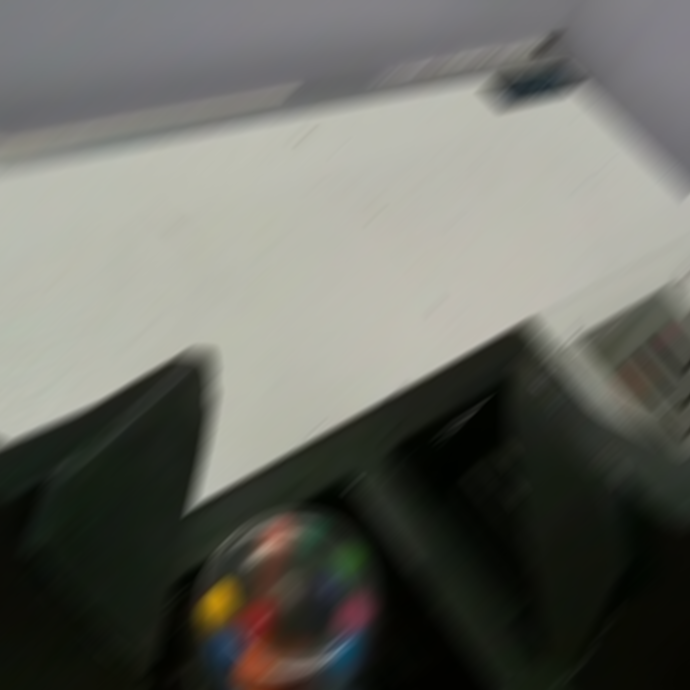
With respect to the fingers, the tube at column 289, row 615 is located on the left.
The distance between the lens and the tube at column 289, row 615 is 16.5 centimetres.
